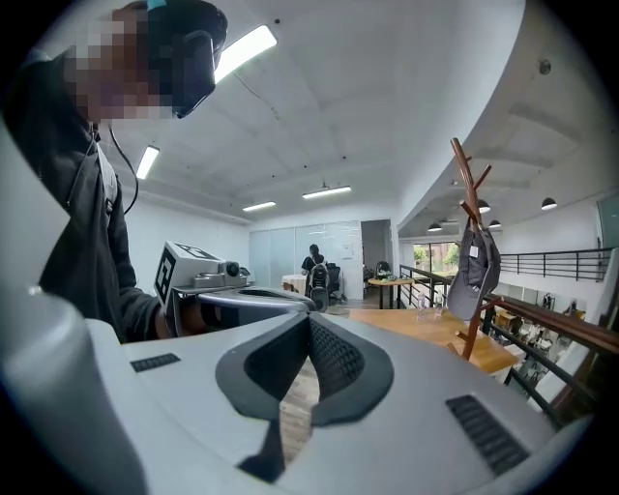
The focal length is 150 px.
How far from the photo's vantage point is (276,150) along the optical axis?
113.07 inches

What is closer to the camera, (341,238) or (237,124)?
(237,124)

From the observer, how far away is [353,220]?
4.14 metres

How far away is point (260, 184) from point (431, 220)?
6.12m

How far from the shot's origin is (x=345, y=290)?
4084mm

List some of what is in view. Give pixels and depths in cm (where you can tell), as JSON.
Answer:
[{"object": "backpack", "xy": [316, 276]}, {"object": "round table", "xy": [387, 283], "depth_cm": 246.0}]

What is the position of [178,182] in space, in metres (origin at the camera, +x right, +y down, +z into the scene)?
(-3.747, -1.791, 3.146)

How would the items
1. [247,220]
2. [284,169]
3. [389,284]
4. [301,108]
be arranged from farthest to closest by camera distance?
[247,220] > [284,169] > [389,284] > [301,108]

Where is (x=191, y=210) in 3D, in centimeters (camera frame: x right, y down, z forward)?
(-377.3, -110.5, 383.4)

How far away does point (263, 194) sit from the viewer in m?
4.84

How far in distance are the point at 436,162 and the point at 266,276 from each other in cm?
537.2

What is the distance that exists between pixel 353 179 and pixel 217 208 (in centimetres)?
443.0

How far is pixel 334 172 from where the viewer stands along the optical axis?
362.0cm

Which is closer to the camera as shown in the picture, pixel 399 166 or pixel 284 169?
pixel 399 166

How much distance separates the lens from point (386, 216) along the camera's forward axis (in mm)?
3795

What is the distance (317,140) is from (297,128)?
1.679 feet

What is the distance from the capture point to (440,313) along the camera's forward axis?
959 mm

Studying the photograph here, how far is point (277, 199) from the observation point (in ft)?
16.55
